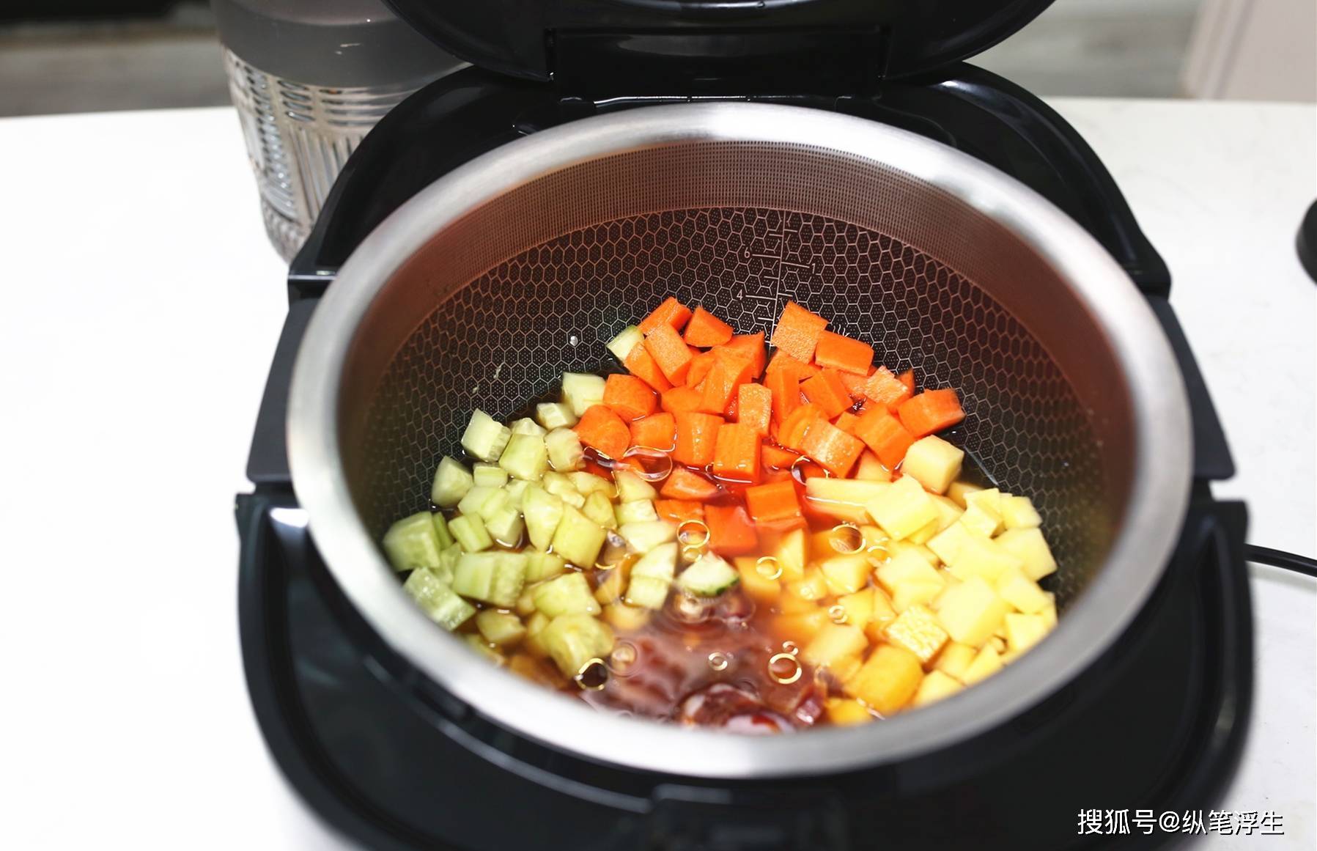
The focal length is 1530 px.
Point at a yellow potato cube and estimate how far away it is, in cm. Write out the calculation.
Pixel: (887, 679)
Opposite edges: (857, 697), (917, 657)
Span in the image = √((917 - 857)² + (697 - 657)²) = 72 px
Physical span ≈ 1.9 cm
Distance from the camera = focal length × physical span / span in the image = 1530 × 1.9 / 72 = 40.4 cm
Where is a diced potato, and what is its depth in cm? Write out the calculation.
Pixel: (843, 497)
Opposite edges: (805, 494), (885, 492)
Span in the image = √((885 - 805)² + (494 - 492)²) = 80 px
Physical span ≈ 2.4 cm
Distance from the camera = focal length × physical span / span in the image = 1530 × 2.4 / 80 = 45.9 cm
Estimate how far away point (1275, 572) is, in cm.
46.8
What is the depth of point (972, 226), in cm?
43.9
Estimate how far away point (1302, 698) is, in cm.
44.1
